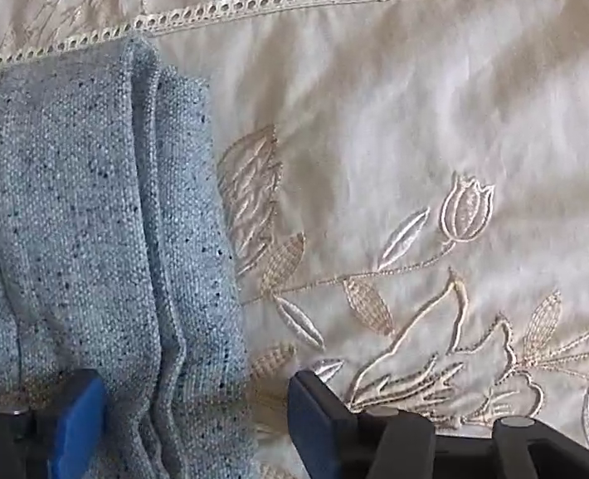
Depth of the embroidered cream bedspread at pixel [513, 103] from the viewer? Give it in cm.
Along the camera's viewing axis, the embroidered cream bedspread at pixel [513, 103] is 17.9 cm out.
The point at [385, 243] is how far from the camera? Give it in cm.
The estimated depth of the point at [385, 243] from the camera is 16.8 cm.
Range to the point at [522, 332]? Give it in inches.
The point at [522, 332] appears at a camera distance of 6.2 in.
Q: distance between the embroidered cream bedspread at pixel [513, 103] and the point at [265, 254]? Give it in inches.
The real-world distance between the embroidered cream bedspread at pixel [513, 103] and the point at [265, 254] is approximately 3.5 in.
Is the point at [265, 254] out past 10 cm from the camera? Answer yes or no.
yes
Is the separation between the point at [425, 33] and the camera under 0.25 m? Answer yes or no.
yes
